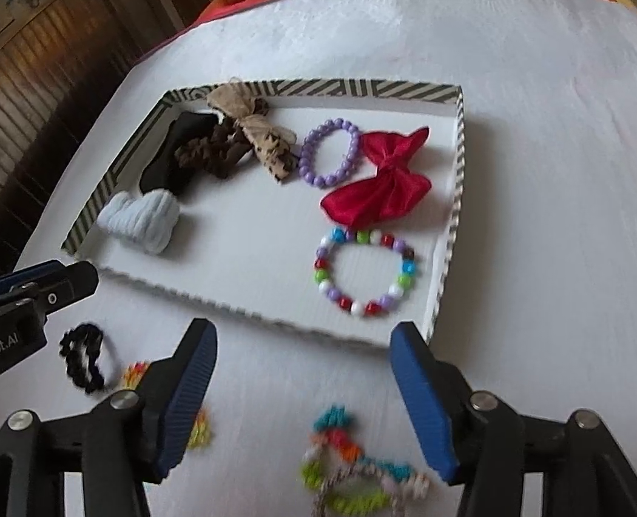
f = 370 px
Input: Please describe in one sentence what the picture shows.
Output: The picture shows a shallow box with a striped rim holding bows, beaded bracelets and other soft accessories on a white surface, with further accessories lying outside it and black gripper parts in the foreground.
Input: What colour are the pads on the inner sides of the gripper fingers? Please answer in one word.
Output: Blue
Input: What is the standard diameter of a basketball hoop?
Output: 18 inches (about 46 cm)
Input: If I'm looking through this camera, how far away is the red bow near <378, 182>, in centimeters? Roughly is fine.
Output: 27 centimeters
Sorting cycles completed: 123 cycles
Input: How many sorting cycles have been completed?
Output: 123 cycles
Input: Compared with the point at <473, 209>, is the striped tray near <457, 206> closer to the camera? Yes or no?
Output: yes
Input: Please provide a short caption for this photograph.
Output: A robotic gripper is positioned near a shallow tray of hair accessories and beaded bracelets.
